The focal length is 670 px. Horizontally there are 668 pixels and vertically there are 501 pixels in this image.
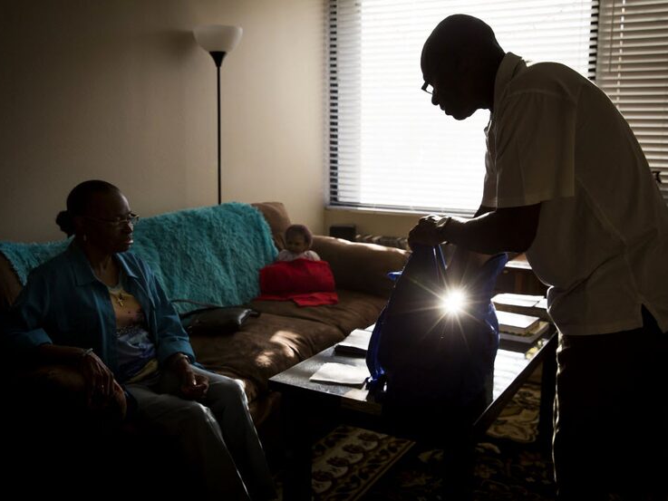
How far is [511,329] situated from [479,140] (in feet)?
6.49

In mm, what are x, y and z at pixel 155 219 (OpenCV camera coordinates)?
(-764, -132, 2881)

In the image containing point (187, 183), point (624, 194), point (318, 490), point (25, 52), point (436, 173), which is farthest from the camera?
point (436, 173)

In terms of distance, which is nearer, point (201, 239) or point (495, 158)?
point (495, 158)

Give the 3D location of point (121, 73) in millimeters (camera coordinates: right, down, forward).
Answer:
(-952, -790, 3009)

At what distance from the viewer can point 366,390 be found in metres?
1.65

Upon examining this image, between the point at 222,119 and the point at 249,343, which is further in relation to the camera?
the point at 222,119

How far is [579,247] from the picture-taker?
1299 mm

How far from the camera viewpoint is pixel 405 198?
4288 mm

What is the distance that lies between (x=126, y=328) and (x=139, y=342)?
60 millimetres

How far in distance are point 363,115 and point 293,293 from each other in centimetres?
164

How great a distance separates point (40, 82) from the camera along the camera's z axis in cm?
266

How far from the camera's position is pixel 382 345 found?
1472 mm

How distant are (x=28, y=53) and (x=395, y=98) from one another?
2.28 m

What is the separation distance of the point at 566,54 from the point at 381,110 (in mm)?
1173

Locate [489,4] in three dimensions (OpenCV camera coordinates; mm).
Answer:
(892, -1410, 3845)

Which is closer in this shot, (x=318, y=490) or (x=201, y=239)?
(x=318, y=490)

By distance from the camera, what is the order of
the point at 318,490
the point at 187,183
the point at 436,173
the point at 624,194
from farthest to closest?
the point at 436,173, the point at 187,183, the point at 318,490, the point at 624,194

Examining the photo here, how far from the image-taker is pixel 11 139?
8.45 ft

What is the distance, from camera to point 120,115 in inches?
119

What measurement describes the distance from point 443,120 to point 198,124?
4.93 feet

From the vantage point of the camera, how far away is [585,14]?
3.62 m

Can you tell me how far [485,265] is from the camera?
1.51 m
